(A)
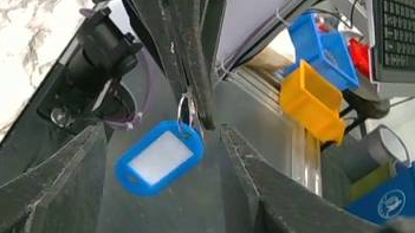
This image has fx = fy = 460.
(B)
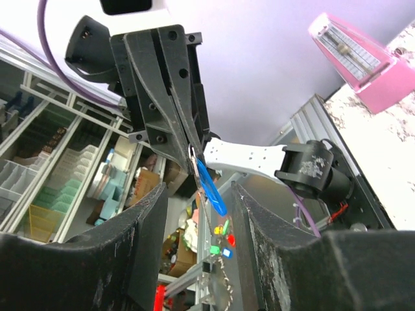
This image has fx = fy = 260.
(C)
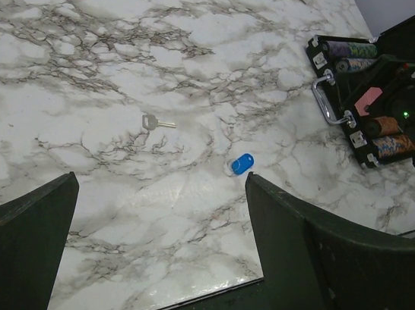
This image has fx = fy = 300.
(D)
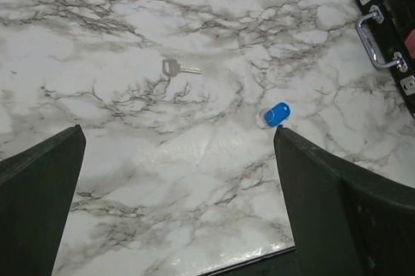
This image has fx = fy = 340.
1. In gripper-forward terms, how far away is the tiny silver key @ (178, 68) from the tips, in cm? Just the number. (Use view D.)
22.3
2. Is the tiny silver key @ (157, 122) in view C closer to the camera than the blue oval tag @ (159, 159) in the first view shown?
No.
